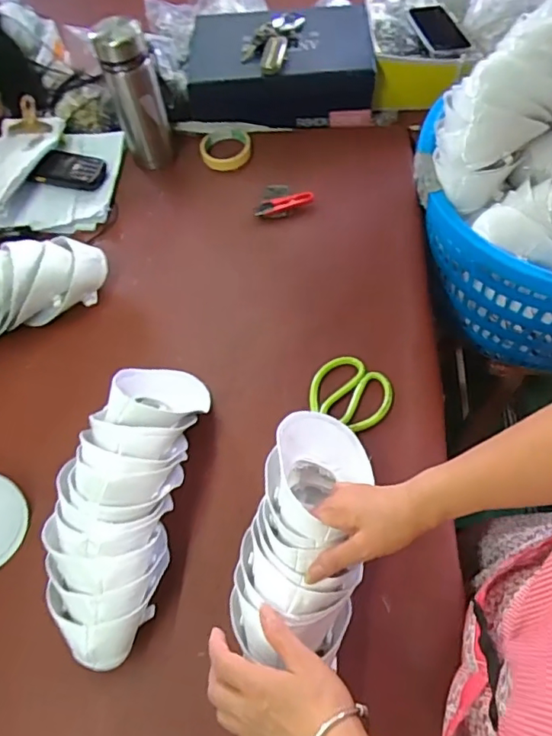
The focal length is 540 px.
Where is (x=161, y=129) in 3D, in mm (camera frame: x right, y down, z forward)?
(-196, -407, 921)

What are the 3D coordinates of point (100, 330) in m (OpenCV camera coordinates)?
(-0.253, -0.054, 0.774)

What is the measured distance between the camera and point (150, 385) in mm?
707

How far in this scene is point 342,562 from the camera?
1.672 ft

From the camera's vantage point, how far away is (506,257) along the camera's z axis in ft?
2.156

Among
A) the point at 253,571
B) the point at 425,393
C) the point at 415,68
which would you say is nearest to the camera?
the point at 253,571

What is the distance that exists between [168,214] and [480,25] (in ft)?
2.064

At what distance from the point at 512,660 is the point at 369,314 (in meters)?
0.503

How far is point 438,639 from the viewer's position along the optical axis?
565mm

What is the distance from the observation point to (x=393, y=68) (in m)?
0.921

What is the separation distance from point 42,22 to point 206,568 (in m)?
1.057

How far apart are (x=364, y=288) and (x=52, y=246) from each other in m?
0.452

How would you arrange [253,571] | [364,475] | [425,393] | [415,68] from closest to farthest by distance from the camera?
[253,571]
[364,475]
[425,393]
[415,68]

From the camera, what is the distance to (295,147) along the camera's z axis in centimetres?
94.8

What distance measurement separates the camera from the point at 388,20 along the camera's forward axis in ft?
3.149

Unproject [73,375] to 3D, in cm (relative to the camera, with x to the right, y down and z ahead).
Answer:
(-27.7, 1.0, 73.7)

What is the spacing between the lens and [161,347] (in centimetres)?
75.4

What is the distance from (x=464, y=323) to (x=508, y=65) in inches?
14.48

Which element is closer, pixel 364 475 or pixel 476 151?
pixel 364 475

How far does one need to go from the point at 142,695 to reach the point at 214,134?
848 mm

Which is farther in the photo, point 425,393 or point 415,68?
point 415,68

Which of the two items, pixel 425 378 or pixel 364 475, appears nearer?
pixel 364 475

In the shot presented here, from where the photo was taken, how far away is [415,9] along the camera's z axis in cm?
95.3
